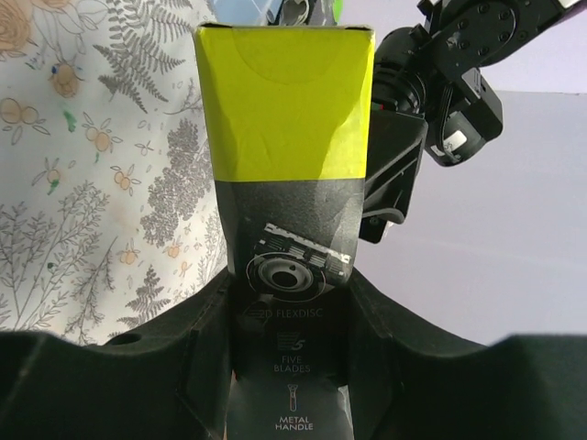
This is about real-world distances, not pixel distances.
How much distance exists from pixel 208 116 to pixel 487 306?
0.659m

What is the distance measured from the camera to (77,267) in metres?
0.242

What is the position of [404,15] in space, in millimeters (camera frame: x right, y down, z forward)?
(212, -399, 682)

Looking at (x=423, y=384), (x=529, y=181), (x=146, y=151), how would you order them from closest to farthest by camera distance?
(x=423, y=384), (x=146, y=151), (x=529, y=181)

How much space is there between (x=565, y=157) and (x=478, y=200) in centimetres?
19.1

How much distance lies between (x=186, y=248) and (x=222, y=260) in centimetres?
8.4

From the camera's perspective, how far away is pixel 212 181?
39.2cm

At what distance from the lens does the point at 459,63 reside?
24.9 centimetres

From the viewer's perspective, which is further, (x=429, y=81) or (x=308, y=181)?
(x=429, y=81)

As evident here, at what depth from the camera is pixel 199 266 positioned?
39.2 centimetres

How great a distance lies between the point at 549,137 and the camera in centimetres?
72.5

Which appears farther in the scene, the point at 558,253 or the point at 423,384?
the point at 558,253

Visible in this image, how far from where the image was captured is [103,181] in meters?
0.251

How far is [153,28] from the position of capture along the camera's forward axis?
27.3 cm

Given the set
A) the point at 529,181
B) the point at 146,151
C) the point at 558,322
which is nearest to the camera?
the point at 146,151

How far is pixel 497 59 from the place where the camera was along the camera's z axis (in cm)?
24.2

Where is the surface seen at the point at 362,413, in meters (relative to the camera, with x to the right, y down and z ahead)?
(0.019, 0.052, 0.099)

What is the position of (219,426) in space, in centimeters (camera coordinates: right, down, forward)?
(-2.2, 5.9, 10.5)

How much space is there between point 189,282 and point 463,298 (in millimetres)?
494

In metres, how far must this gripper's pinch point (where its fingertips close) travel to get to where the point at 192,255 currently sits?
0.251

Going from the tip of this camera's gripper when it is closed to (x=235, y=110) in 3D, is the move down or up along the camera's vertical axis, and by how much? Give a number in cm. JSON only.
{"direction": "up", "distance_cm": 5.2}

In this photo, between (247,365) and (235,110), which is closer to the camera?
(235,110)

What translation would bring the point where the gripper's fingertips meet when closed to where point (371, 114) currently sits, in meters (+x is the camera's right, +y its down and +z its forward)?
(0.049, -0.087, 0.071)

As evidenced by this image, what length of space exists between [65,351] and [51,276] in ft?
0.737

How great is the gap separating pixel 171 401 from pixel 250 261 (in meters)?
0.054

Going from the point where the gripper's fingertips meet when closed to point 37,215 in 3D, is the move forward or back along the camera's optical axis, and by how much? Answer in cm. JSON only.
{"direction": "forward", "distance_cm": 6.0}

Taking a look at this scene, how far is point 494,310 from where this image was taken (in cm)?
62.1
